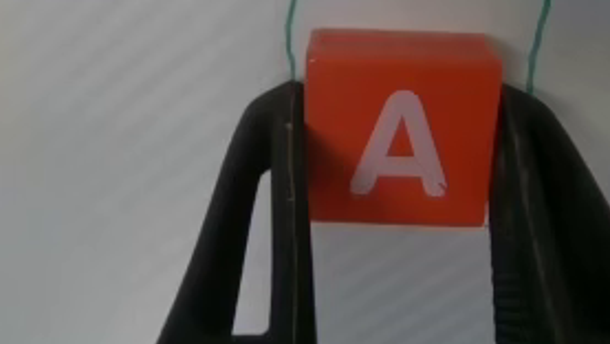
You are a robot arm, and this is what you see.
1. Distance, the spot at (192, 51) to the block at (401, 126)? No need to be exact. Tell me briefly.
~4 cm
2. Looking at this photo, what's the depth of the block at (401, 126)? No need to be exact. Tell me briefly.
11 cm from the camera.
3. distance from camera to the spot at (408, 126)? No need to be exact. Answer in a sentence.
It's roughly 11 cm from the lens.
